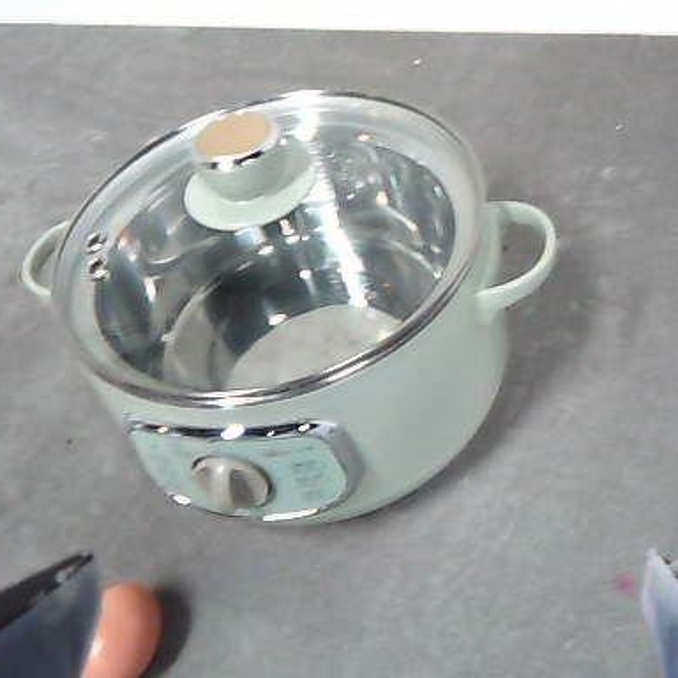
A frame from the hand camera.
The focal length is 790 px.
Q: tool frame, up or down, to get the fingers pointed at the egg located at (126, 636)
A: down
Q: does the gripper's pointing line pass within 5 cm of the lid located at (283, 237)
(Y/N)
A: N
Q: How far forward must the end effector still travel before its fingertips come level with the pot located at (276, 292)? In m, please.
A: ~0.432 m
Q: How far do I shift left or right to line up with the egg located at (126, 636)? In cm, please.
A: left: 13.7 cm
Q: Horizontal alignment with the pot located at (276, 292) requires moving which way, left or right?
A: left
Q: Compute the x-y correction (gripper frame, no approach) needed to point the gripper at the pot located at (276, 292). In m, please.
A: left: 0.078 m / down: 0.044 m
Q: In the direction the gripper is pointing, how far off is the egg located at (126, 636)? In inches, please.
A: ~9.2 in
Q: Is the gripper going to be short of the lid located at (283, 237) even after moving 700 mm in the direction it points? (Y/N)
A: N
